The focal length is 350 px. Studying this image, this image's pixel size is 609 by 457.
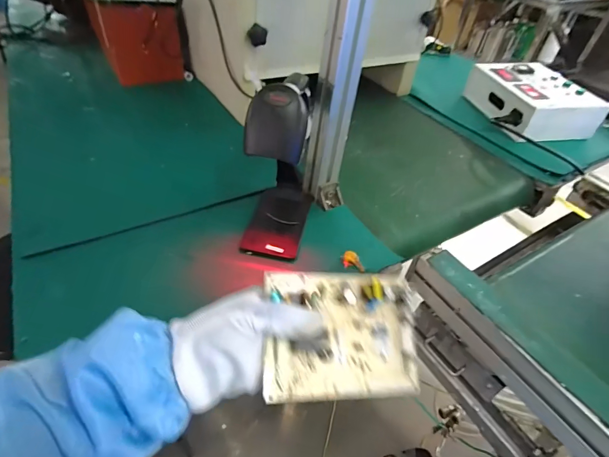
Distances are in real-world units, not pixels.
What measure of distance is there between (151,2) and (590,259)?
1000 millimetres

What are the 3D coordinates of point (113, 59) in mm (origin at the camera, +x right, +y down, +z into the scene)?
(-478, -424, 873)

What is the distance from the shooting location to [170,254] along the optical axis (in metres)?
0.495

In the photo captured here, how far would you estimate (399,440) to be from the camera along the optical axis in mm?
1173

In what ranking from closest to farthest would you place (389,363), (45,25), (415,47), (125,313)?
(125,313), (389,363), (415,47), (45,25)

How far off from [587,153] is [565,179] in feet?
0.538

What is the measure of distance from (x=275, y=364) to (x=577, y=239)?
0.521m

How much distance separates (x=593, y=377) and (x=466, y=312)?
13.3 centimetres

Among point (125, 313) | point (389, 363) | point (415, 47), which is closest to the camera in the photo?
point (125, 313)

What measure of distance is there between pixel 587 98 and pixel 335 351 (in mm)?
851

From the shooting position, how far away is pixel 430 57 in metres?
1.146

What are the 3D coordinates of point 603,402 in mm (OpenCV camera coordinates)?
(300, 175, 350)

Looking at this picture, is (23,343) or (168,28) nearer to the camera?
(23,343)

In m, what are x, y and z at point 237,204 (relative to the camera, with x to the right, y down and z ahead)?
(-0.106, -0.037, 0.550)

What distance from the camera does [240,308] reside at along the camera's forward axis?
0.870 ft

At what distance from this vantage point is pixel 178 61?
0.931 metres

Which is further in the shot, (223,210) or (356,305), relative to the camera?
(223,210)

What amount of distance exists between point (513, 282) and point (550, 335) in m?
0.085

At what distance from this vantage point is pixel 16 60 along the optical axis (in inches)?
32.67

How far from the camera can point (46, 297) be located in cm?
39.7

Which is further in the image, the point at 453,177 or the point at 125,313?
the point at 453,177

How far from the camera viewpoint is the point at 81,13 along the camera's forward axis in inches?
41.96

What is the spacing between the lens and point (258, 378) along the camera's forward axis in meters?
0.283
